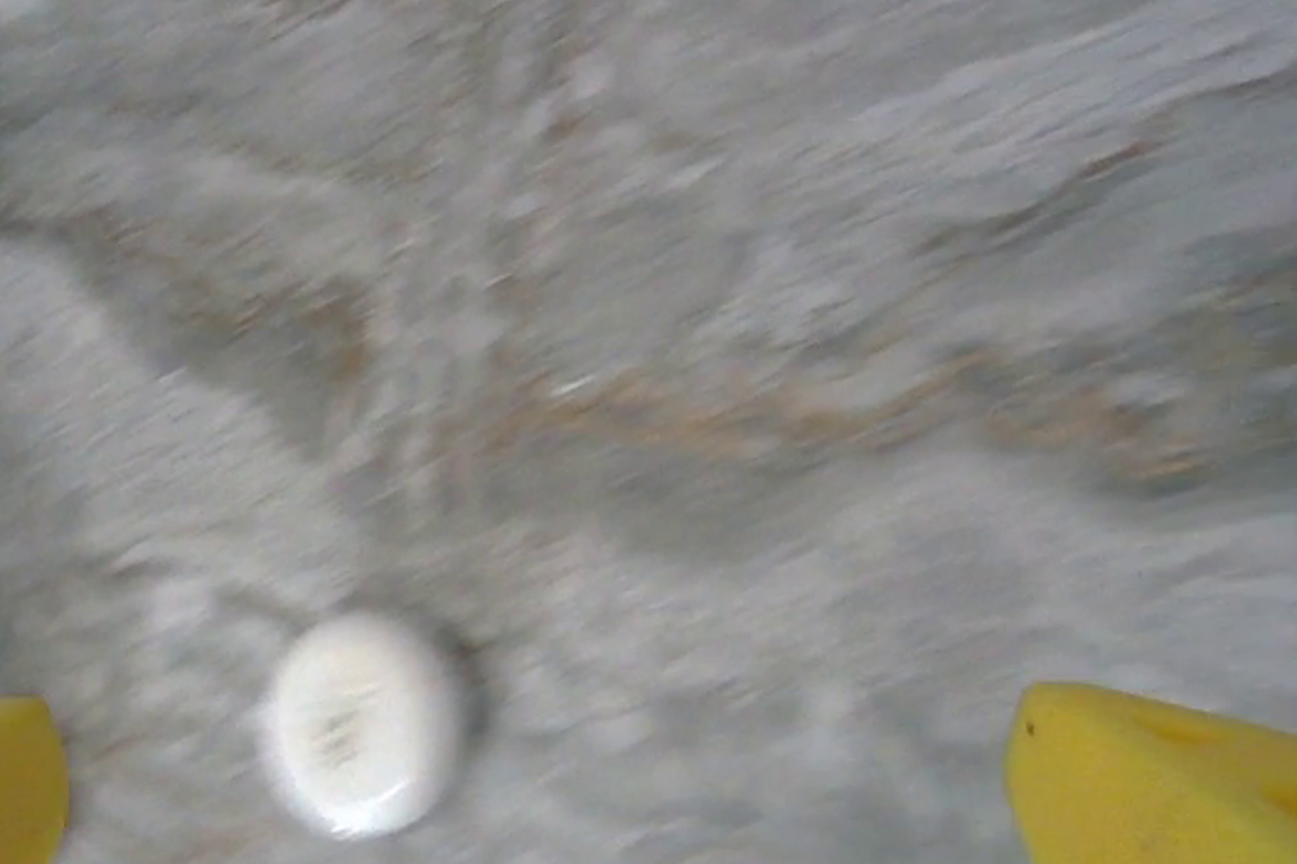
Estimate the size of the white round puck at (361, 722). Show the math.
True span: about 4.8 cm
Endpoints: (361, 614), (361, 838)
Apparent span = 838 - 614 = 224 px
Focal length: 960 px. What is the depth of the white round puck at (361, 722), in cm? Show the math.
Distance = focal length * true span / apparent span = 960 * 4.8 / 224 = 20.6 cm
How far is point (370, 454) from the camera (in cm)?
24.9
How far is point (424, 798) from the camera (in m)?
0.211
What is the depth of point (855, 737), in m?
0.194
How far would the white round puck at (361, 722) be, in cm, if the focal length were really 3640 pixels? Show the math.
Distance = focal length * true span / apparent span = 3640 * 4.8 / 224 = 78.0 cm
